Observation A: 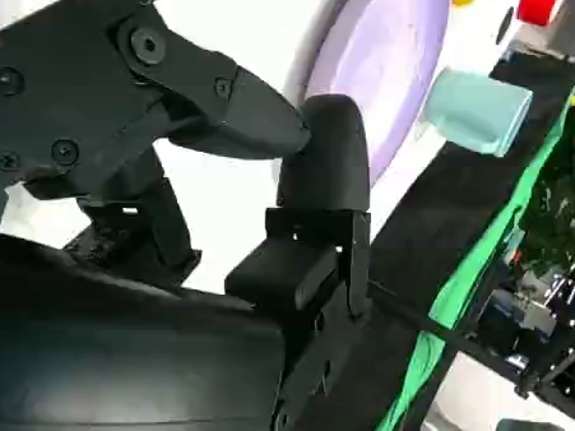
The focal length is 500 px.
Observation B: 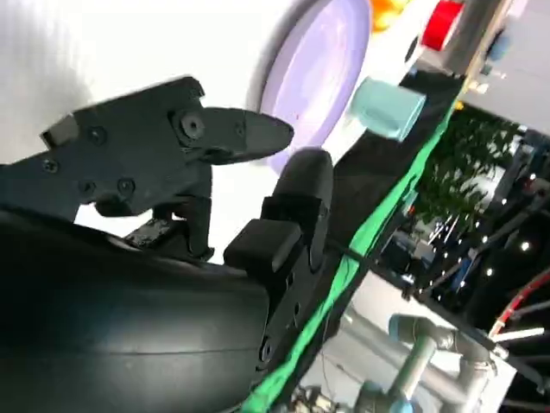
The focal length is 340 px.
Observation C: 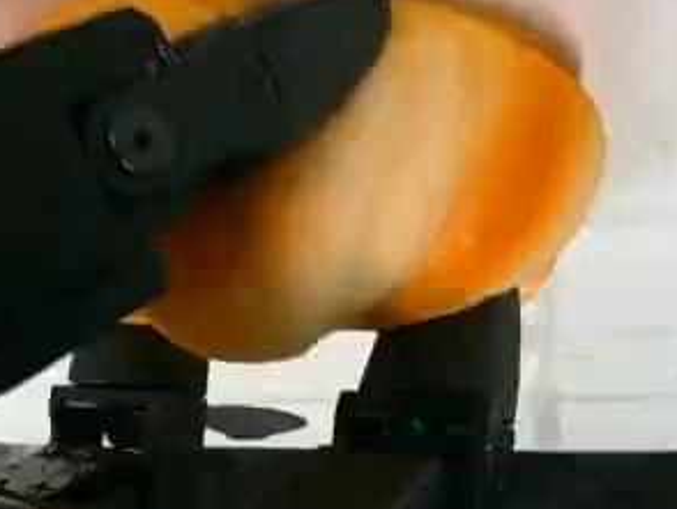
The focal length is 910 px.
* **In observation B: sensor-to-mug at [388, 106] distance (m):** 0.520
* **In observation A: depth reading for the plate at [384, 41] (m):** 0.374
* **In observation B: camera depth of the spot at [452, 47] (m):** 1.879
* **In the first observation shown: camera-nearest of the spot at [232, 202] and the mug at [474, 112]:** spot at [232, 202]
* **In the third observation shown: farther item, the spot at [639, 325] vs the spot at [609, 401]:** spot at [609, 401]
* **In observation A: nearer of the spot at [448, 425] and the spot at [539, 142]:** spot at [539, 142]
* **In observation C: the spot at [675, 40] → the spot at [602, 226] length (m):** 0.074
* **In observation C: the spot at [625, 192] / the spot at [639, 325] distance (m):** 0.096
